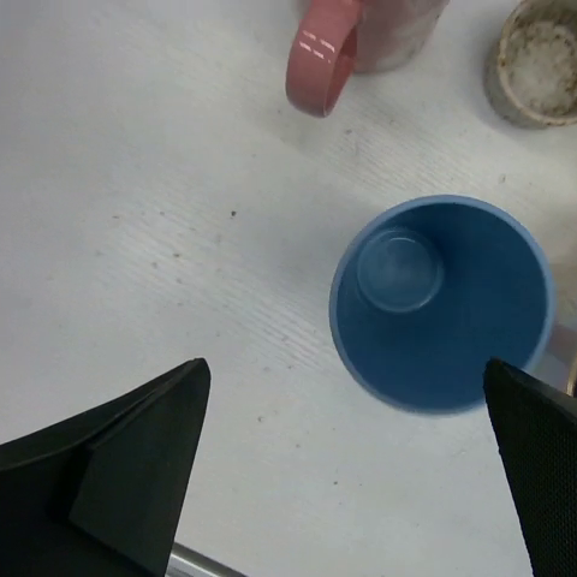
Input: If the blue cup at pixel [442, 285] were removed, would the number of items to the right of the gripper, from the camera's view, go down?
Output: Yes.
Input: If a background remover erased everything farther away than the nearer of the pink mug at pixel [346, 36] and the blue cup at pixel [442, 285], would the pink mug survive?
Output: Yes.
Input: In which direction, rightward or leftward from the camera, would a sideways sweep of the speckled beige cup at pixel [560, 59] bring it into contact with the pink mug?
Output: Leftward.
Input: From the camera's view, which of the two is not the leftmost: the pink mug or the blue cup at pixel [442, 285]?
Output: The blue cup.
